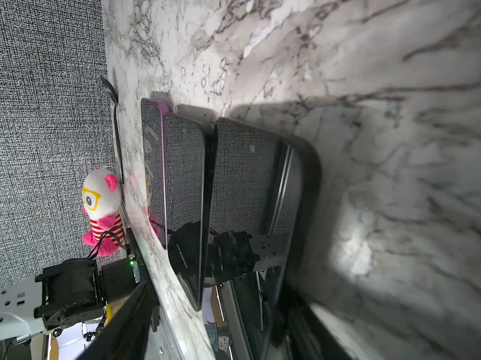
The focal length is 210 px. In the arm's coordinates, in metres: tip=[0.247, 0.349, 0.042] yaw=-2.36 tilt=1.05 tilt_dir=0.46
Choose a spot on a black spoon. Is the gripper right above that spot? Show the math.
Black spoon: pixel (108, 86)
Going straight down, the gripper lands at: (242, 279)
Error right in the image ≈ -0.375 m
Error up in the image ≈ 0.150 m
Image right, in the arm's axes = (cos(yaw), sin(yaw)) = (cos(-2.36), sin(-2.36)) = (-0.710, -0.704)
Image up, in the arm's axes = (-sin(yaw), cos(yaw)) = (0.704, -0.710)
Move = error right × image right + error up × image up = -0.375 × (-0.710, -0.704) + 0.150 × (0.704, -0.710) = (0.372, 0.158) m
Target = tip + move = (0.247, 0.349) + (0.372, 0.158) = (0.619, 0.507) m
Length of the move = √(0.372² + 0.158²) = 0.404 m
Lined up (within 0.02 m)? 0.404 ≥ 0.02, so no
